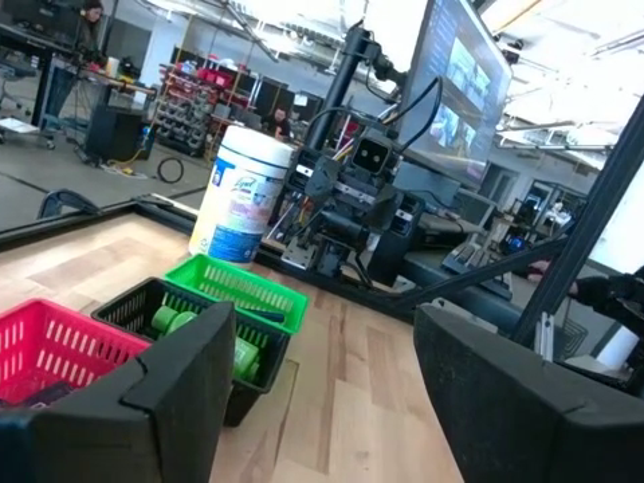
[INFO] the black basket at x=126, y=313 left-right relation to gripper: left
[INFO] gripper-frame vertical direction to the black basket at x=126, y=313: down
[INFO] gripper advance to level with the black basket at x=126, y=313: 0.269 meters
